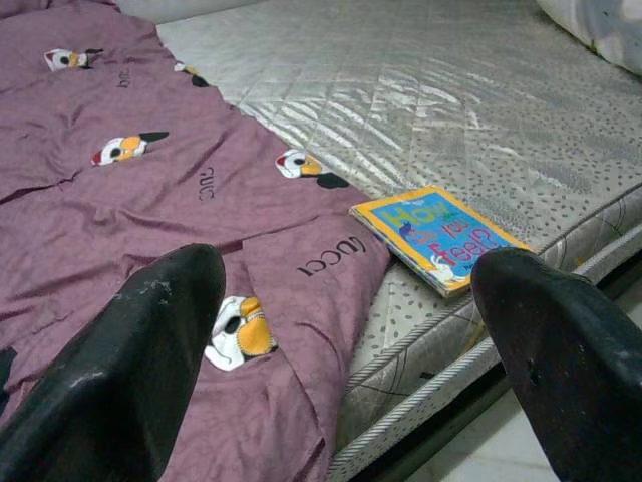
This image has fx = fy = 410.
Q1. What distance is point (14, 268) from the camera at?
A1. 52.1 cm.

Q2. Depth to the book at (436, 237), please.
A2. 52.0 cm.

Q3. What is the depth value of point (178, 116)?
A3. 78.4 cm.

